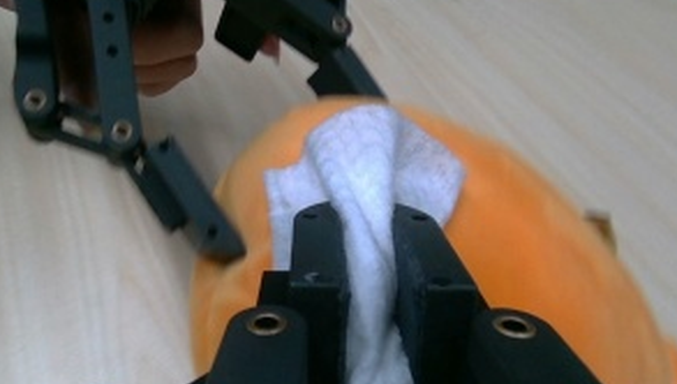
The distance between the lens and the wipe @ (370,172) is 4 inches.
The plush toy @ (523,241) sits 4 inches from the camera.
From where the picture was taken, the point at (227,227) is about 5 inches away.
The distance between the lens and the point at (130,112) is 5 inches.
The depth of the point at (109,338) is 7 inches.
